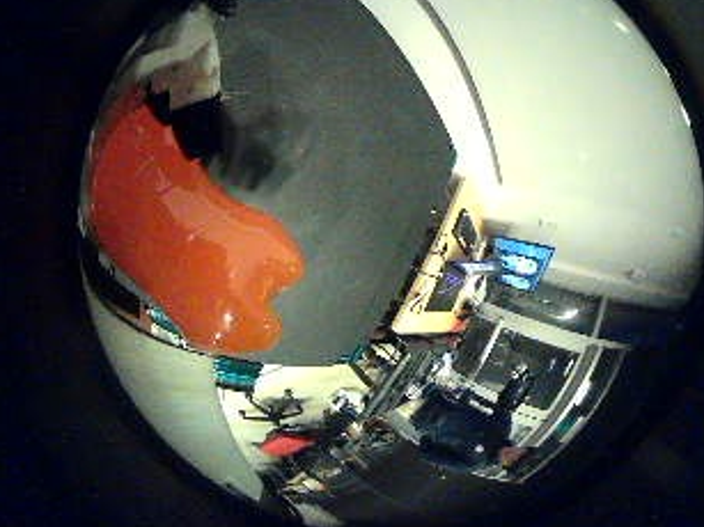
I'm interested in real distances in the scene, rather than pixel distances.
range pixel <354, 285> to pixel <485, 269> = 26.2in.
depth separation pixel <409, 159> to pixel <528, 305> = 48.6in.
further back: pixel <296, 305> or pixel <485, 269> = Pixel <485, 269>.
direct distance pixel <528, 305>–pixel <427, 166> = 103.1in.
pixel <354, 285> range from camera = 17.5in.
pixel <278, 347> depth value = 15.1in.
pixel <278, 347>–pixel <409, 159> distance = 22.7in.
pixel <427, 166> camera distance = 17.4in.
